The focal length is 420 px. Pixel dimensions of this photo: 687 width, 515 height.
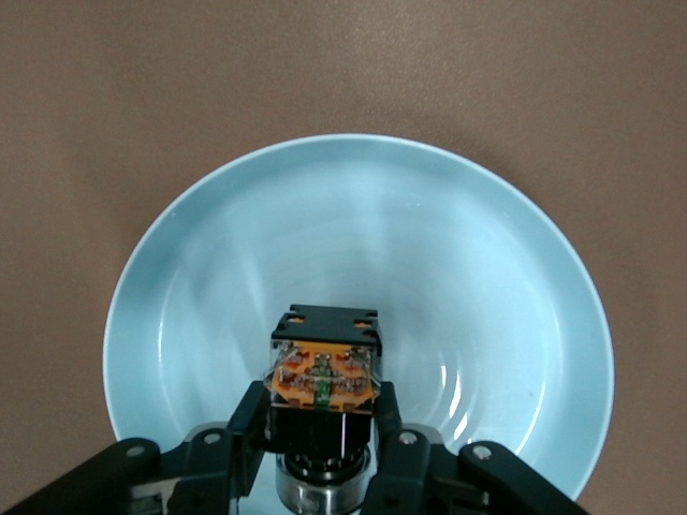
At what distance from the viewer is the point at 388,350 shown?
0.547ft

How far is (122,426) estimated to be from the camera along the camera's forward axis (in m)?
0.161

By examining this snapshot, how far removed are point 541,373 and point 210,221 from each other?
14.1 cm

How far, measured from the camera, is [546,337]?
0.520ft

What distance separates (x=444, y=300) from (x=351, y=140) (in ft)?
0.230

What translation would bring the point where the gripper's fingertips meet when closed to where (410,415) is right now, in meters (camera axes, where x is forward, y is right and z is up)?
(0.007, 0.037, -0.001)

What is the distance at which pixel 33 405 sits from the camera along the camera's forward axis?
184 mm

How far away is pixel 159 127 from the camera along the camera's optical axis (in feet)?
0.516

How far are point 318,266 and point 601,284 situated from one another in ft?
0.360

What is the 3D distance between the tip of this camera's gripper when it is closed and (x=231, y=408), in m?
0.040

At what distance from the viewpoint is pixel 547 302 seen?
15.5 centimetres

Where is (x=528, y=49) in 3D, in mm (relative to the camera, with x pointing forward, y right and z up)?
(145, 64, 75)

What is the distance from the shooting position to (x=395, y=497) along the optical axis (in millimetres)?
86

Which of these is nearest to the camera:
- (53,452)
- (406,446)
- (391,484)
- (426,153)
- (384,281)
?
(391,484)

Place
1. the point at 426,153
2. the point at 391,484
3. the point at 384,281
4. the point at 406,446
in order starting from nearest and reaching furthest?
the point at 391,484, the point at 406,446, the point at 426,153, the point at 384,281

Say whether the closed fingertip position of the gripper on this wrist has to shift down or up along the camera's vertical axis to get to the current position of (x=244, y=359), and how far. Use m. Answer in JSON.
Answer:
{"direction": "up", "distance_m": 0.022}

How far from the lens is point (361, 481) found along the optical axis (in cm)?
14.1

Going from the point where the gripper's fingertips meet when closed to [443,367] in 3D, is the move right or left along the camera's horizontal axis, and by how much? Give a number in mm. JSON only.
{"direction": "right", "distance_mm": 49}

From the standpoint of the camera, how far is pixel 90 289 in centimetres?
17.2

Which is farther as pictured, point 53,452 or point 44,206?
point 53,452

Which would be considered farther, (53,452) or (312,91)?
(53,452)

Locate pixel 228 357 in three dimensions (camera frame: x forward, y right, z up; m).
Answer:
(0.171, -0.049, -0.039)

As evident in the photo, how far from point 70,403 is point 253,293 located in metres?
0.101

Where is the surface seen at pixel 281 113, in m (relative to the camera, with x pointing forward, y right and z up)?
(0.154, -0.024, 0.055)

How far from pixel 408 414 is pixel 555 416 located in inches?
2.26

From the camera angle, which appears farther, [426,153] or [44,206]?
[44,206]
